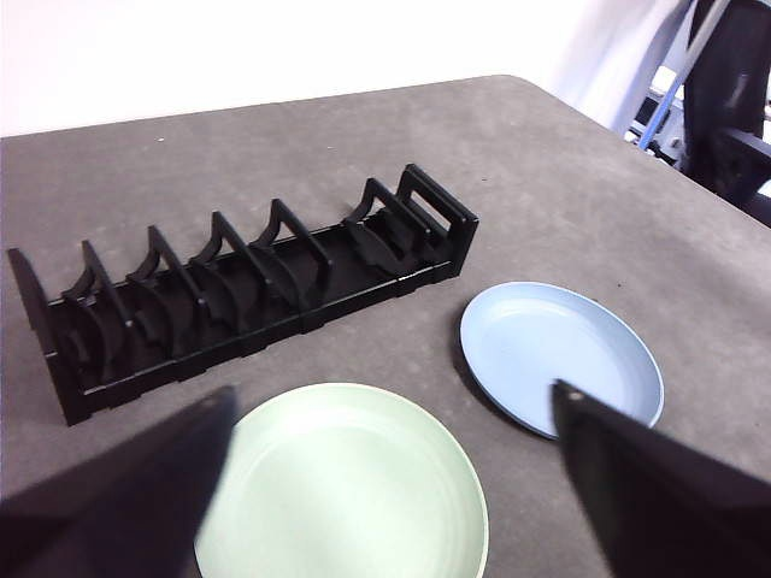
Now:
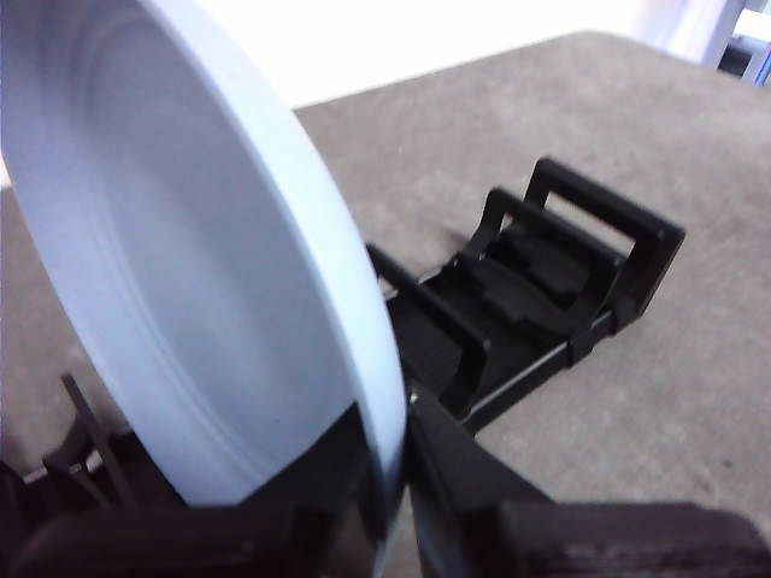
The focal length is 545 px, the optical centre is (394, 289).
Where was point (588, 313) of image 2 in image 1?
[413, 263]
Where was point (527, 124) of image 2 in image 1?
[430, 142]
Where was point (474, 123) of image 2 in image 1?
[390, 135]
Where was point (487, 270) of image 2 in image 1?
[360, 232]
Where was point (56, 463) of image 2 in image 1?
[67, 295]
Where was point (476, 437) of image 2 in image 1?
[325, 325]
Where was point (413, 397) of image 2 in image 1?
on the gripper
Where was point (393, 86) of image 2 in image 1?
[337, 98]
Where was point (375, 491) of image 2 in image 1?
on the gripper
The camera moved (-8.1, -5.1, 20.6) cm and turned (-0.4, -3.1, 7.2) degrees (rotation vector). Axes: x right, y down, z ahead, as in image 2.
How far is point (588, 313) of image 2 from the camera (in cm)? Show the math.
Match in image 1: (413, 263)
Lens distortion: small
Corrected for the turn = (413, 263) rotated by (0.4, 3.1, -7.2) degrees = (439, 255)
Shift in x = 439 − 588 = -149 px
Pixels from centre = 439 − 394 = 45 px
Depth = (focal length × move right − pixels from centre × move ahead) / shift = (545 × (-8.1) − 45 × 20.6) / (-149) = (-4414.5 − 927) / (-149) = -5341.5 / (-149) = 35.8 cm
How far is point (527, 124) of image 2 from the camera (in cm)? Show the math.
Match in image 1: (430, 142)
Lens distortion: small
Corrected for the turn = (430, 142) rotated by (0.4, 3.1, -7.2) degrees = (441, 132)
Shift in x = 441 − 527 = -86 px
Pixels from centre = 441 − 394 = 47 px
Depth = (focal length × move right − pixels from centre × move ahead) / shift = (545 × (-8.1) − 47 × 20.6) / (-86) = (-4414.5 − 968.2) / (-86) = -5382.7 / (-86) = 62.6 cm
